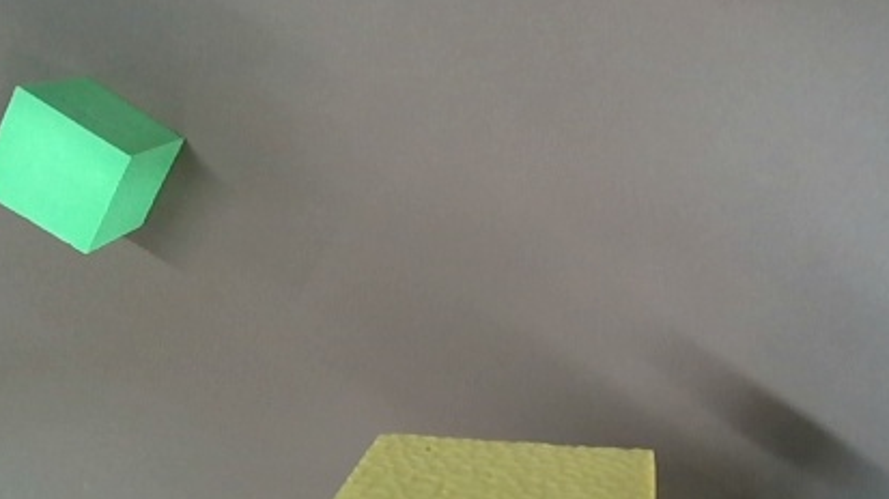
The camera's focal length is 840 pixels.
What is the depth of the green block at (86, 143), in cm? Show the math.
Physical size: about 8.0 cm
Edges: (40, 227), (113, 95)
Size in the image = sqrt((113 - 40)^2 + (227 - 95)^2) = 151 px
Depth = focal length * physical size / size in the image = 840 * 8.0 / 151 = 44.5 cm
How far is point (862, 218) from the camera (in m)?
0.481
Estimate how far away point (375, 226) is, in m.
0.481
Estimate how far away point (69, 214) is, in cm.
41.5
